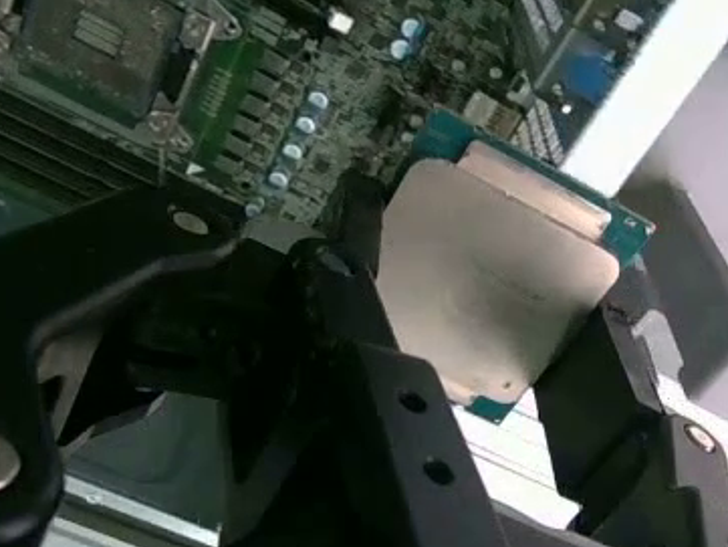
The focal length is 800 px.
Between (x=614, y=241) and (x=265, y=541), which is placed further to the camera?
(x=614, y=241)

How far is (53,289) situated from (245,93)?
0.28 meters

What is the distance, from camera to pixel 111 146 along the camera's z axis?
0.37 meters

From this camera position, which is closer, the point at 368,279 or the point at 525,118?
the point at 368,279

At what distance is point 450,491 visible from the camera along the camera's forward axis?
0.07 meters

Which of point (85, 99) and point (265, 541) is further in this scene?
point (85, 99)

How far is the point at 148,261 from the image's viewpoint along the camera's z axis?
9.4 cm

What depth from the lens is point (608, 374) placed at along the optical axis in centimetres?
13.2

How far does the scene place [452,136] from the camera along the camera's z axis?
0.435 ft

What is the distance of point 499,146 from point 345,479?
7.3 centimetres

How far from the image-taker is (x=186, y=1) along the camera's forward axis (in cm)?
33.5

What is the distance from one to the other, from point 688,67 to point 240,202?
0.23 m

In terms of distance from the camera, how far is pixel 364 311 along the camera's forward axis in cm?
10.1

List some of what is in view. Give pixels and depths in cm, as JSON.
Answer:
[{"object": "cpu", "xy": [495, 281], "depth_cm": 14.1}, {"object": "socket", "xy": [93, 27], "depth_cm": 34.3}]

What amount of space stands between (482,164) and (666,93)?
0.257ft

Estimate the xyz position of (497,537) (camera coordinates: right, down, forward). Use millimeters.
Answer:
(12, 24, 71)

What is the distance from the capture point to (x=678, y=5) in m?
0.18

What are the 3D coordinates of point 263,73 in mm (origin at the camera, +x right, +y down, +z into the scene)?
(-42, -83, 342)
